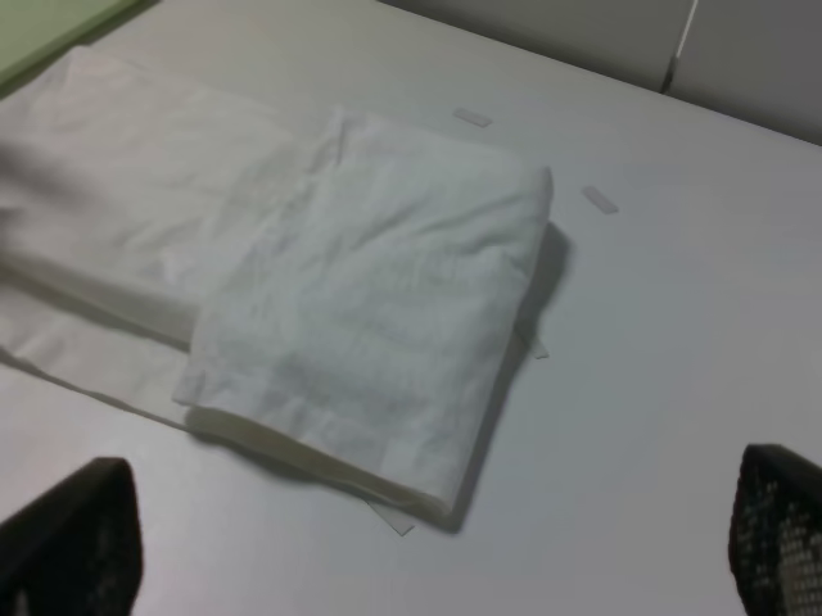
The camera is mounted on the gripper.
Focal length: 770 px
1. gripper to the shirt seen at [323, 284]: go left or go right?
left
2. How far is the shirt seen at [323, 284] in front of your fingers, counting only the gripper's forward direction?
roughly 27.0 cm
